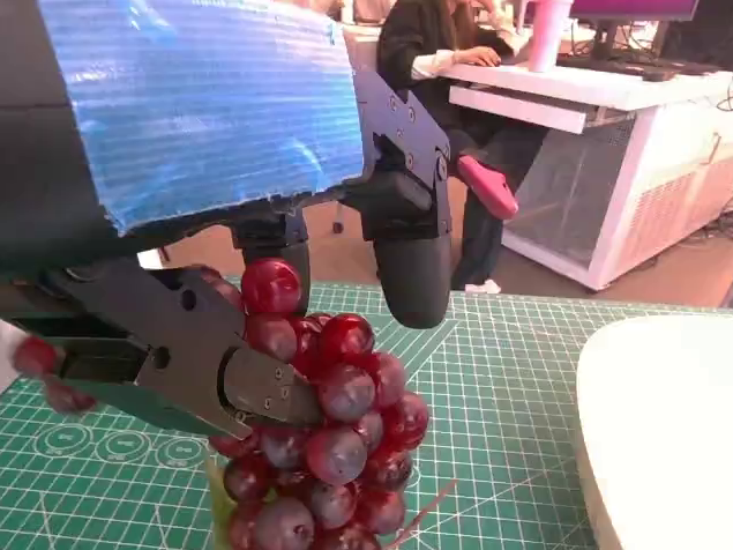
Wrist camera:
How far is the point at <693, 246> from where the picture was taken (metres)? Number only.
2.21
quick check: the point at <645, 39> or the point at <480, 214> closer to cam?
point at <480, 214>
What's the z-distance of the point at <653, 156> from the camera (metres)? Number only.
1.62
